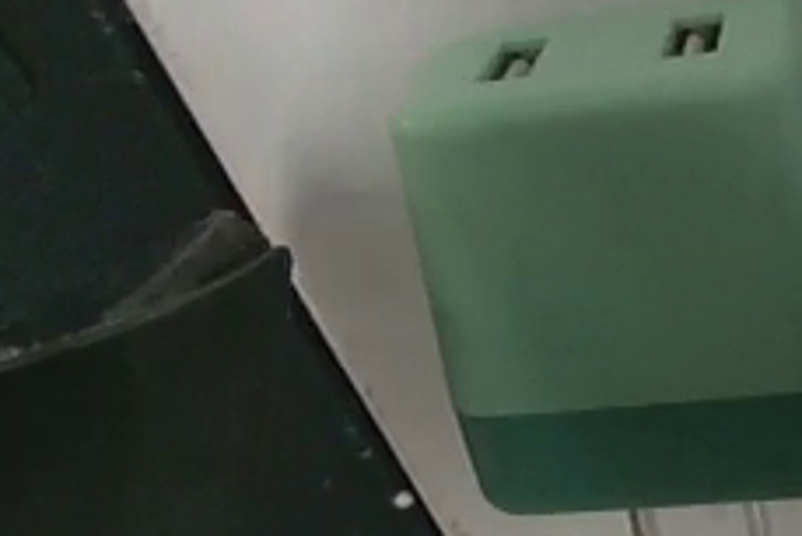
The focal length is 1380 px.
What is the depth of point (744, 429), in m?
0.130
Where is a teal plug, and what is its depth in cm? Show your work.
Pixel: (625, 183)
Edge pixels: (595, 20), (691, 501)
Span in pixels = √((691 − 595)² + (501 − 20)²) = 490 px
True span ≈ 4.8 cm
Distance = focal length × true span ÷ span in pixels = 1380 × 4.8 ÷ 490 = 13.5 cm
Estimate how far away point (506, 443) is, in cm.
13.6
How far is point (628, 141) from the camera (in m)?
0.122
